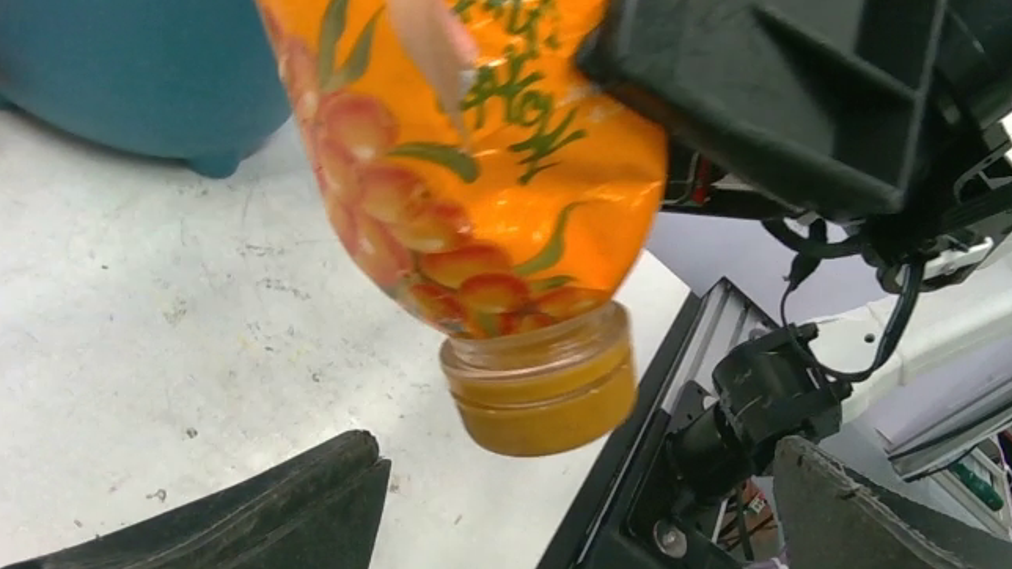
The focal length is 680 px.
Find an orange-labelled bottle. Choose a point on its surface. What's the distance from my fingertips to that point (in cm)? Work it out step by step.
Where the fingertips would meet: at (574, 447), depth ≈ 14.9 cm
Orange-labelled bottle: at (492, 168), depth ≈ 10.0 cm
Forward = object depth - fingertip depth = 10.0 - 14.9 = -4.9 cm
Right of the fingertips ≈ -1.0 cm
Down from the fingertips ≈ -4.7 cm
Total distance = √(forward² + right² + down²) = √((-4.9)² + (-1.0)² + (-4.7)²) = 6.9 cm
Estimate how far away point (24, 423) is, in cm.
30.4
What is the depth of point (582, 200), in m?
0.113
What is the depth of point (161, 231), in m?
0.401
